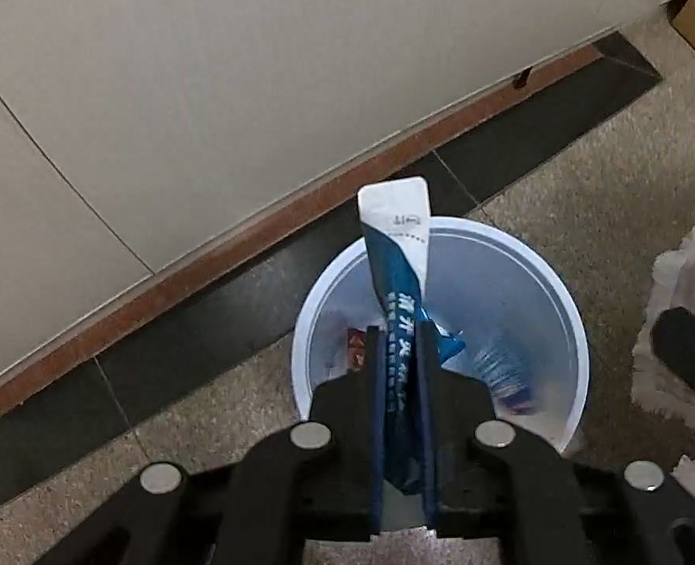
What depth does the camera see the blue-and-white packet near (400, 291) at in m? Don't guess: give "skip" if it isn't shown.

0.127 m

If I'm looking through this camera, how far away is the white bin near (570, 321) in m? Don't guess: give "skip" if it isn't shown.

0.383 m

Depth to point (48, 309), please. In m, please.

0.477 m

